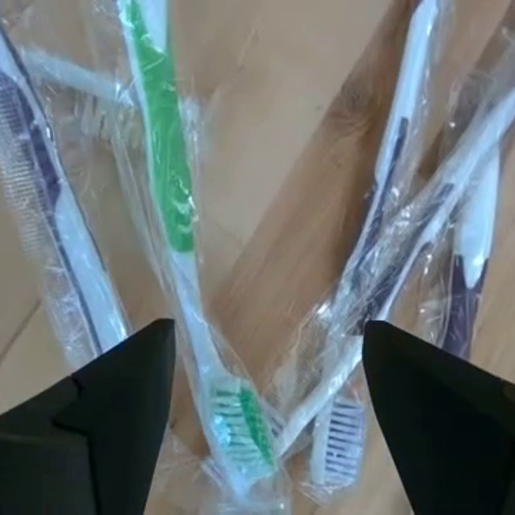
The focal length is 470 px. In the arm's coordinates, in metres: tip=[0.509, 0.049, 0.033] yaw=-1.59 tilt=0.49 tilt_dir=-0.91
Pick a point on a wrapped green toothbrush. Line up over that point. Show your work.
Wrapped green toothbrush: pixel (173, 215)
Where the gripper would land: (212, 312)
Gap right in the picture ≈ -0.015 m
Gap up in the picture ≈ 0.030 m
Picture right, in the arm's axes = (cos(yaw), sin(yaw)) = (cos(-1.59), sin(-1.59)) = (-0.019, -1.000)
Picture up, in the arm's axes = (-sin(yaw), cos(yaw)) = (1.000, -0.019)
Move = gap right × picture right + gap up × picture up = -0.015 × (-0.019, -1.000) + 0.030 × (1.000, -0.019) = (0.030, 0.014) m
Goal = tip + move = (0.509, 0.049) + (0.030, 0.014) = (0.539, 0.063) m
Length of the move = √(0.030² + 0.014²) = 0.033 m
Lined up before the move (within 0.02 m)? 0.033 ≥ 0.02, so no
